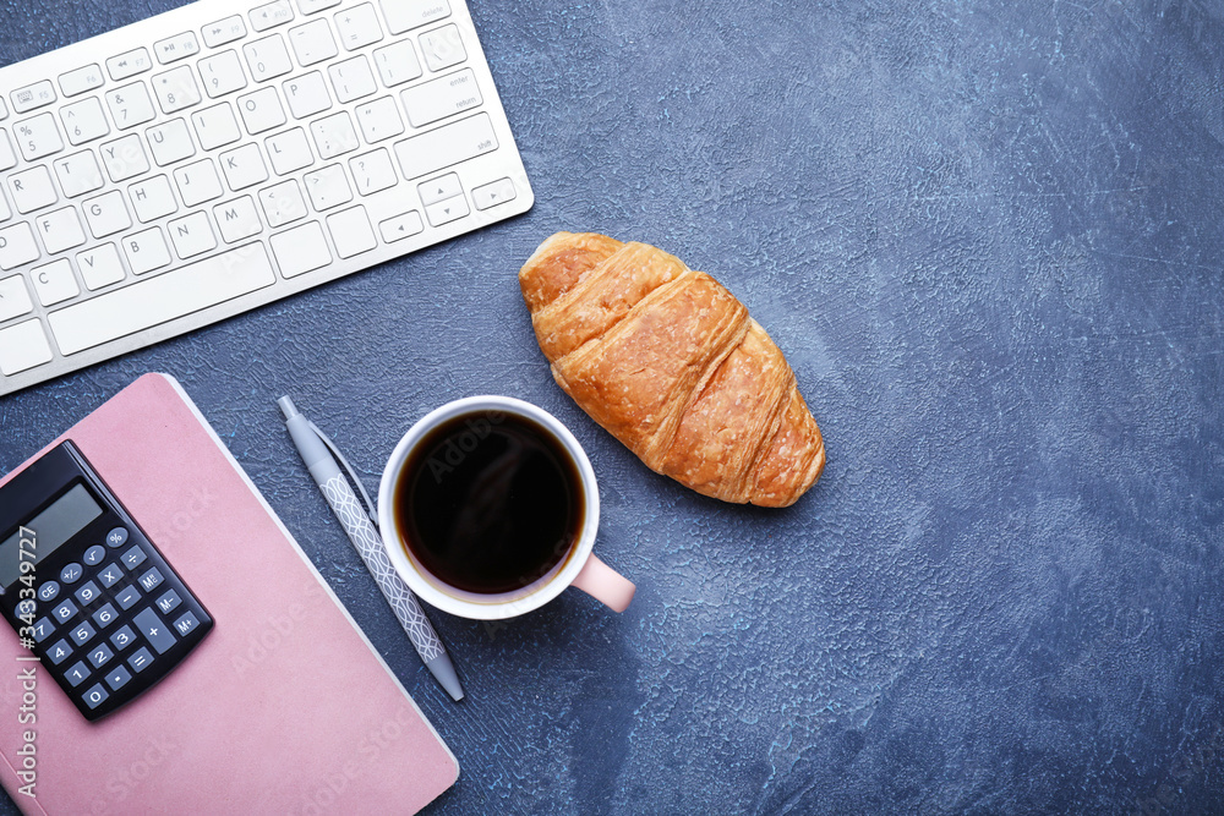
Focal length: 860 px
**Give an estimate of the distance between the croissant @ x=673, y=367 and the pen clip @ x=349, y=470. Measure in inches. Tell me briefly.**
About 5 in, straight-line.

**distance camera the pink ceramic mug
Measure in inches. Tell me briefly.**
The depth is 13 in.

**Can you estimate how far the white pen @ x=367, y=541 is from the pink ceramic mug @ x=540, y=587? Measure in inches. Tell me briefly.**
Close to 3 in.

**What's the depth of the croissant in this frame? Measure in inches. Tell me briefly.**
Looks like 13 in.

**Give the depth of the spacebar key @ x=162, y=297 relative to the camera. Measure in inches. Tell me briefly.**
I'd say 13 in.

